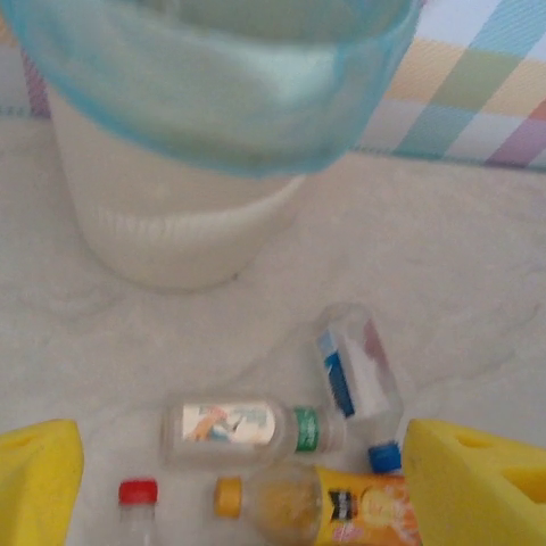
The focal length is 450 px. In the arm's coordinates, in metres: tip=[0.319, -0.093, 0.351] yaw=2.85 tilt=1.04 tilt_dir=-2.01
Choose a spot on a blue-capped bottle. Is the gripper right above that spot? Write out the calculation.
Blue-capped bottle: pixel (360, 370)
Where the gripper would land: (139, 528)
Error right in the picture ~ 0.192 m
Error up in the picture ~ 0.134 m
Picture right, in the arm's axes = (cos(yaw), sin(yaw)) = (cos(2.85), sin(2.85)) = (-0.958, 0.287)
Picture up, in the arm's axes = (-sin(yaw), cos(yaw)) = (-0.287, -0.958)
Move = error right * picture right + error up * picture up = 0.192 * (-0.958, 0.287) + 0.134 * (-0.287, -0.958) = (-0.222, -0.073) m
Target = tip + move = (0.319, -0.093) + (-0.222, -0.073) = (0.097, -0.166) m
Length of the move = sqrt((-0.222)**2 + (-0.073)**2) = 0.234 m
Lined up (within 0.02 m)? 0.234 >= 0.02, so no
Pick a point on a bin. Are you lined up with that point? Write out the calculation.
Bin: pixel (178, 216)
Where the gripper would land: (139, 528)
Error right in the picture ~ -0.003 m
Error up in the picture ~ 0.199 m
Picture right, in the arm's axes = (cos(yaw), sin(yaw)) = (cos(2.85), sin(2.85)) = (-0.958, 0.287)
Picture up, in the arm's axes = (-sin(yaw), cos(yaw)) = (-0.287, -0.958)
Move = error right * picture right + error up * picture up = -0.003 * (-0.958, 0.287) + 0.199 * (-0.287, -0.958) = (-0.054, -0.192) m
Target = tip + move = (0.319, -0.093) + (-0.054, -0.192) = (0.265, -0.285) m
Length of the move = sqrt((-0.054)**2 + (-0.192)**2) = 0.199 m
Lined up (within 0.02 m)? 0.199 >= 0.02, so no
